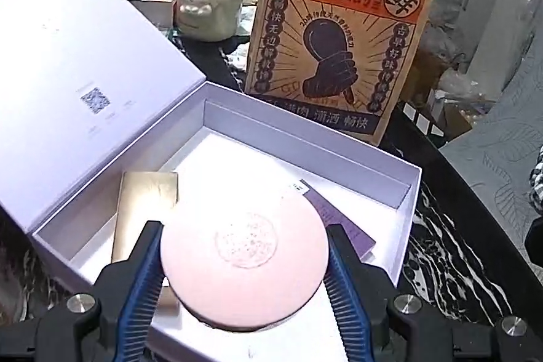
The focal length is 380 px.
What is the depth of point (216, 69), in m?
0.490
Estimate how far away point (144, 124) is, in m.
0.300
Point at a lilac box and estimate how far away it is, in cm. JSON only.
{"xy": [55, 90], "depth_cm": 27.0}
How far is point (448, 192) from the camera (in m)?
0.364
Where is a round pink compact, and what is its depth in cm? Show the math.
Location: (243, 265)
Edges: (163, 271), (328, 253)
Apparent size = sqrt((328 - 163)^2 + (271 - 253)^2) = 166 px
Real size ≈ 4.7 cm
Distance from the camera = focal length * real size / apparent size = 380 * 4.7 / 166 = 10.8 cm
